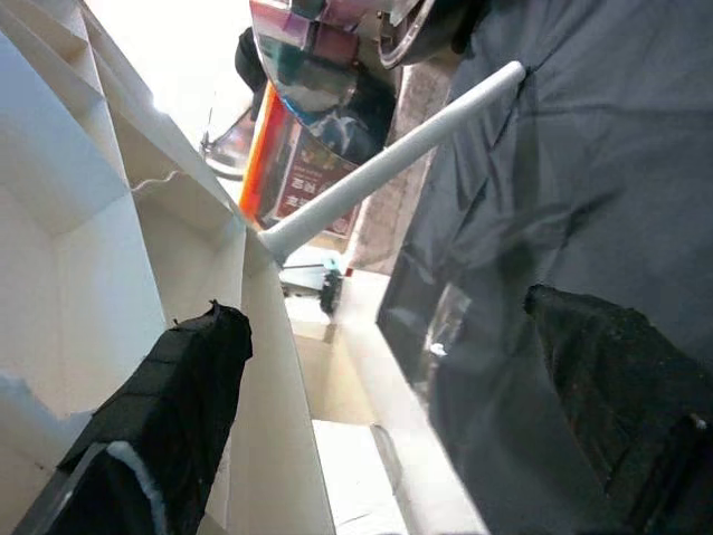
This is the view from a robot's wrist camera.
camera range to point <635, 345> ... 7.4 cm
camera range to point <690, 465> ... 6.2 cm
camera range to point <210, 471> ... 8.1 cm
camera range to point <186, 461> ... 7.2 cm
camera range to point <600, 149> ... 25.3 cm
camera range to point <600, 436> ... 7.8 cm
